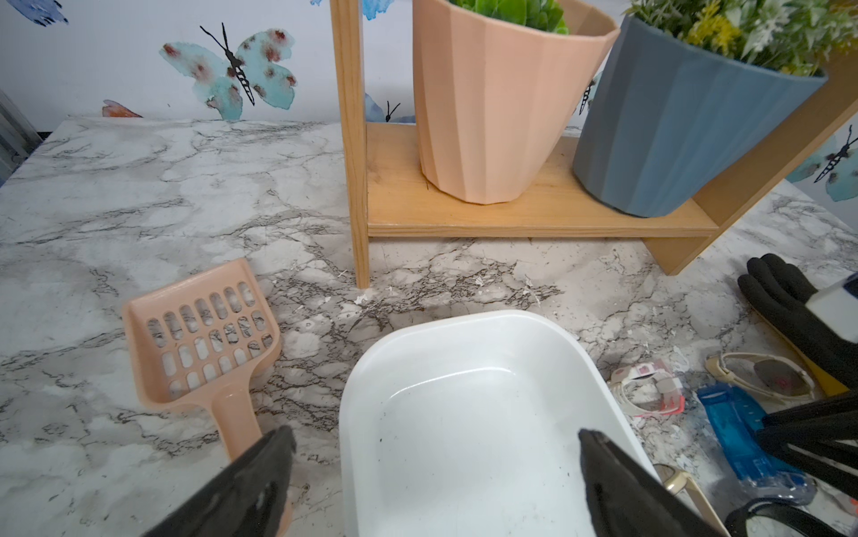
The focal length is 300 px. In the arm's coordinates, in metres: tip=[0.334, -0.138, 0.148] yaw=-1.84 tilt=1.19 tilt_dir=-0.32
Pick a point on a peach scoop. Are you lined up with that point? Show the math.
Peach scoop: pixel (204, 334)
Spot straight below the gripper: (405, 500)
Offset right in the image ≈ -0.167 m
Offset up in the image ≈ 0.099 m
Image right, in the arm's axes = (cos(yaw), sin(yaw)) = (cos(-1.84), sin(-1.84)) = (-0.266, -0.964)
Image up, in the arm's axes = (-sin(yaw), cos(yaw)) = (0.964, -0.266)
Move = offset right · image right + offset up · image up = -0.167 · (-0.266, -0.964) + 0.099 · (0.964, -0.266) = (0.140, 0.135) m
Target = tip + move = (0.334, -0.138) + (0.140, 0.135) = (0.474, -0.003) m
Distance to move = √(0.140² + 0.135²) = 0.194 m
Lined up (within 0.02 m)? 0.194 ≥ 0.02, so no
